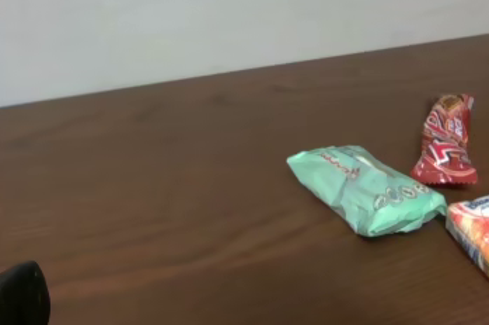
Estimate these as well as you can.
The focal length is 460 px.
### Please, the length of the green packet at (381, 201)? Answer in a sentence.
From one end to the other, the green packet at (381, 201) is roughly 4.5 inches.

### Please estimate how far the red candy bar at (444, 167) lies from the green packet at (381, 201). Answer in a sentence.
The Euclidean distance from the red candy bar at (444, 167) to the green packet at (381, 201) measures 3.2 inches.

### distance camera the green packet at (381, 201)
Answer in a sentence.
By my estimate, the green packet at (381, 201) is 12.8 inches from the camera.

